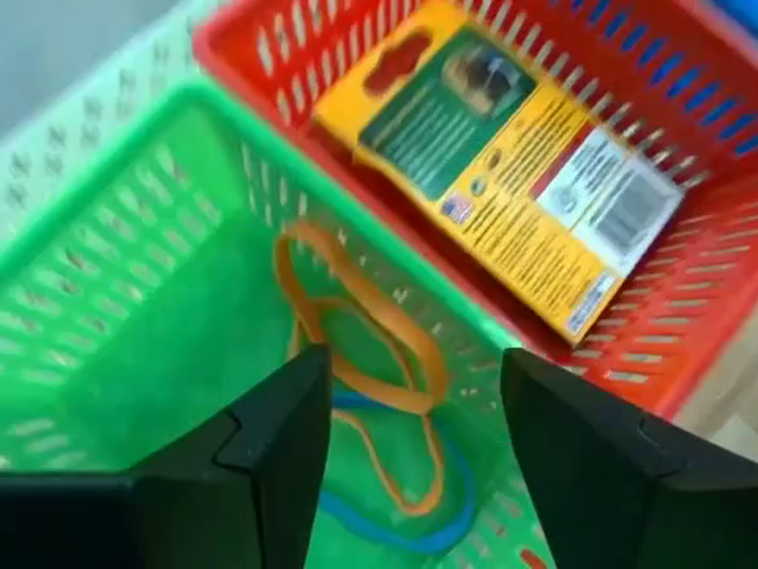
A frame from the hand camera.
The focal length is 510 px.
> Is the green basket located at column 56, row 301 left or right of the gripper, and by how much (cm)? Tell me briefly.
It comes to 9.7 cm to the left.
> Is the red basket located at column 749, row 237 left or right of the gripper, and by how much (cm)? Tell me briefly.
It comes to 9.6 cm to the right.
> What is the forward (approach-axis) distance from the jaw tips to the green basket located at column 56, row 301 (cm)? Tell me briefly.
Approx. 3.2 cm.
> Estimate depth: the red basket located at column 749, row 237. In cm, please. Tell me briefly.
The red basket located at column 749, row 237 sits about 14.3 cm away.
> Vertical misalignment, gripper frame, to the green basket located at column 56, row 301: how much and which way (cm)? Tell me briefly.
Jog 0.5 cm up.
